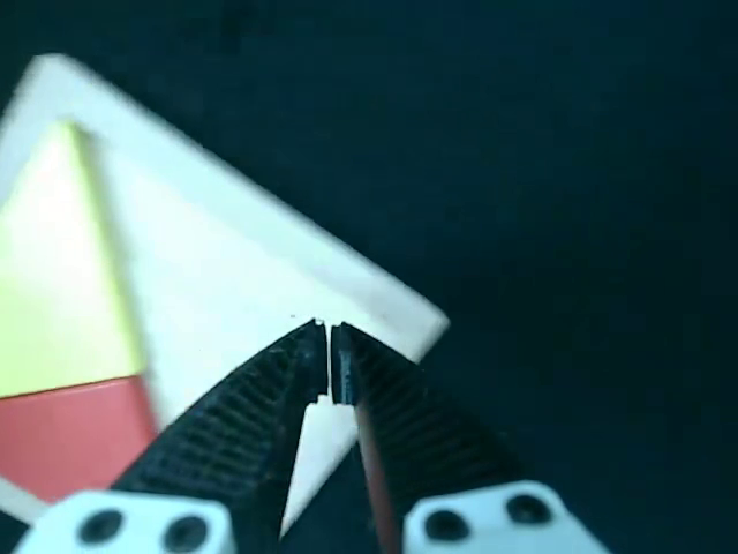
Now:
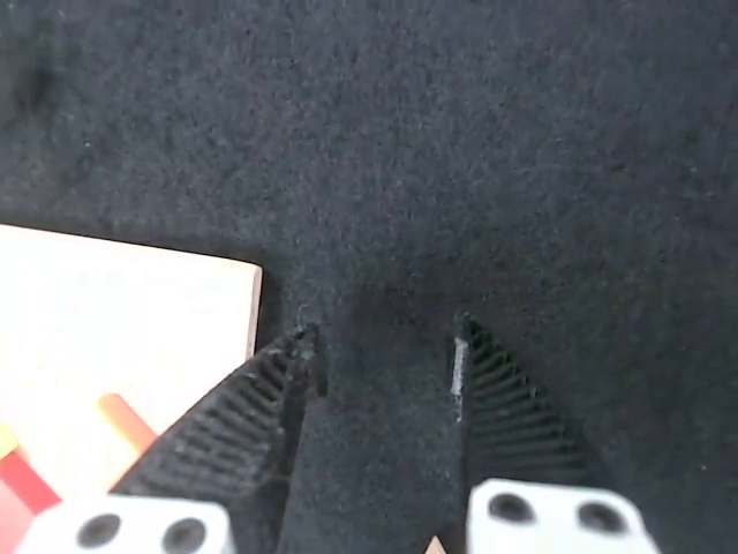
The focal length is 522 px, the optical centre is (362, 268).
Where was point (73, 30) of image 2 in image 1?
out of view
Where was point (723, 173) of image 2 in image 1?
out of view
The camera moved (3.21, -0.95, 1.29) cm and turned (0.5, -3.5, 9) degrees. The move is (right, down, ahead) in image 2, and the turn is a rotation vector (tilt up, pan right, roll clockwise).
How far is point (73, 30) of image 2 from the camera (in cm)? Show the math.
In image 1: out of view, so can't triangulate
Depth ~ 11.7 cm
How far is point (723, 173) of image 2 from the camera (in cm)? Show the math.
In image 1: out of view, so can't triangulate
Depth ~ 12.2 cm
